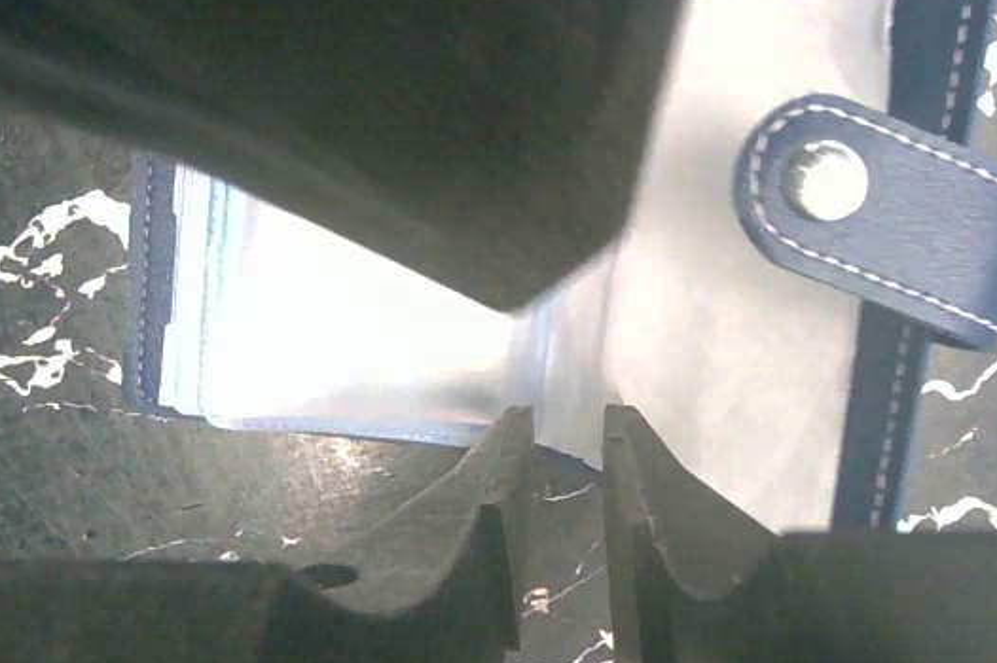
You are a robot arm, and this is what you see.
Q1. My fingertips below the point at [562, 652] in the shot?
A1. No.

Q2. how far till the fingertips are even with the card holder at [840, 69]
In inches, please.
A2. The card holder at [840, 69]: 2.5 in.

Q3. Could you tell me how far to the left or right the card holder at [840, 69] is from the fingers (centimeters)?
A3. Maybe 6.3 cm right.

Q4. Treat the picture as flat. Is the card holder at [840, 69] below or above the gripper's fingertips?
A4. The card holder at [840, 69] appears above the gripper's fingertips in the picture.

